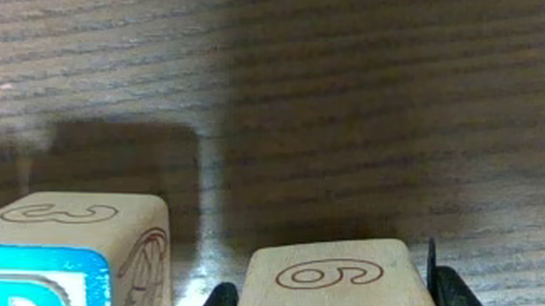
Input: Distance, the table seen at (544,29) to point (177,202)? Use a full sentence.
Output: Measured in 3D, the distance from the table seen at (544,29) to point (177,202) is 81 mm.
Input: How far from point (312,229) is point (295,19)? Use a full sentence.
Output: As the crow flies, point (295,19) to point (312,229) is 43 mm.
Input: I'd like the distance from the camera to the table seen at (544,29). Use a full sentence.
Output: The table seen at (544,29) appears at a camera distance of 100 mm.
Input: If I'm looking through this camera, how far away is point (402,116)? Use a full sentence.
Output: From the look of it, point (402,116) is 106 mm from the camera.
